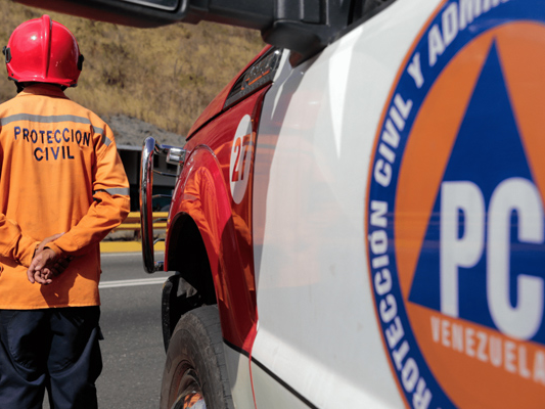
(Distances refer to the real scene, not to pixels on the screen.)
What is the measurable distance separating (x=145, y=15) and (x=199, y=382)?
1076 mm

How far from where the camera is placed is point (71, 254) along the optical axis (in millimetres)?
2097

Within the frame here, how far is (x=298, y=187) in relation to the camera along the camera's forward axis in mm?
1131

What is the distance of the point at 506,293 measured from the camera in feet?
2.11

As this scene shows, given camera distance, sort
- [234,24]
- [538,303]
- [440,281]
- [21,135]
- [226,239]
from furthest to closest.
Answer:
[21,135] → [226,239] → [234,24] → [440,281] → [538,303]

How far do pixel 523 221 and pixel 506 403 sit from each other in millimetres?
213

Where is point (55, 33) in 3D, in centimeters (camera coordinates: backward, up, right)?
(-212, 64, -81)

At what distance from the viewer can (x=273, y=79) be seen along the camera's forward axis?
4.79 ft

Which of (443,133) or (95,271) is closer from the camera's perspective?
(443,133)

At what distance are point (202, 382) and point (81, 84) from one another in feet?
84.4

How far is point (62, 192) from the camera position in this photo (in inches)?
85.2

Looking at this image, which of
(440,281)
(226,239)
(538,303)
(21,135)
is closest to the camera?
(538,303)

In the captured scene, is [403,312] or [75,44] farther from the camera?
[75,44]

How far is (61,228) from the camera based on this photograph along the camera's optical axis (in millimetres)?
2169

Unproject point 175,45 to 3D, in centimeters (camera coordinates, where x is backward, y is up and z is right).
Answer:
(-3182, 896, -547)

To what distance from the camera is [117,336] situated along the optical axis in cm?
446

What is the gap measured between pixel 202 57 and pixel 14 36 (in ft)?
102

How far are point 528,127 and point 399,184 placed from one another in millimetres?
226

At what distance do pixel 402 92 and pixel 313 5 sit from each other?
14.8 inches

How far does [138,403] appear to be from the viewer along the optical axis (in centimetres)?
324

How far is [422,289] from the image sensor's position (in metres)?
0.77

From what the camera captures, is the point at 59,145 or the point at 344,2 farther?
the point at 59,145

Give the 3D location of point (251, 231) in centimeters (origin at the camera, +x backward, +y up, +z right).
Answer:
(-137, -7, -5)
